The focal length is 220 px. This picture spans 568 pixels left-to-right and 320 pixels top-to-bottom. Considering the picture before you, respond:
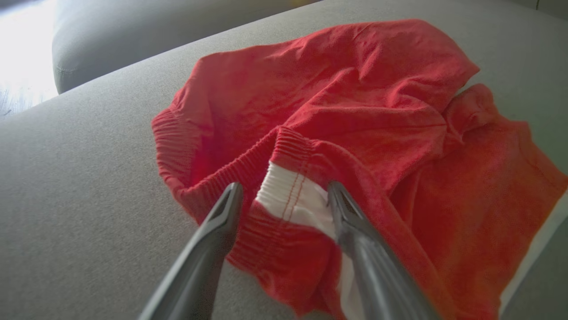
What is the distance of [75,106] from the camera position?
9.02 inches

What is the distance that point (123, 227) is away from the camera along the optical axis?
0.138 metres

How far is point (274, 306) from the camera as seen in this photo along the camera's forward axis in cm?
11.2

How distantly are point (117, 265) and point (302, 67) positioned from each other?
0.629ft

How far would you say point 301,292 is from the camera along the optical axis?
0.092 meters

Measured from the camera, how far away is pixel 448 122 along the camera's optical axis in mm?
149

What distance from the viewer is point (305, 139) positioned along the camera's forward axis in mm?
108

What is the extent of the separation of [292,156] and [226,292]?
0.270 ft

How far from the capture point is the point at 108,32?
0.415 metres

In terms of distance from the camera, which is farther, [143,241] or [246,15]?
[246,15]

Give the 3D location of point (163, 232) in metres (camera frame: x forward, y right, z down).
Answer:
(0.135, -0.074, 0.050)

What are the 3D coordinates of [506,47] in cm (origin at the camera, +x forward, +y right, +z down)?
(26.2, 29.0, -13.7)

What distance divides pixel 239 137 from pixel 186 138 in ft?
0.129

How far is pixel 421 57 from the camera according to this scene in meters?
0.164

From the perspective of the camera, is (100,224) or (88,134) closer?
(100,224)

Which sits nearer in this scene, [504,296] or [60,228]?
[504,296]

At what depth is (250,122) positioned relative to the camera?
162 millimetres

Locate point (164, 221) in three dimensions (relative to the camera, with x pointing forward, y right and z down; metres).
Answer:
(0.139, -0.076, 0.044)

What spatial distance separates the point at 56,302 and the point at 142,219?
2.42 inches

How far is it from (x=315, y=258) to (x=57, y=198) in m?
0.192

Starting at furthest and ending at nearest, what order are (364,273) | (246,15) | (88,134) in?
(246,15), (88,134), (364,273)

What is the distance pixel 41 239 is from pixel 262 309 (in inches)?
6.07

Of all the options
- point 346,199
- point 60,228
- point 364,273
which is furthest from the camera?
point 60,228
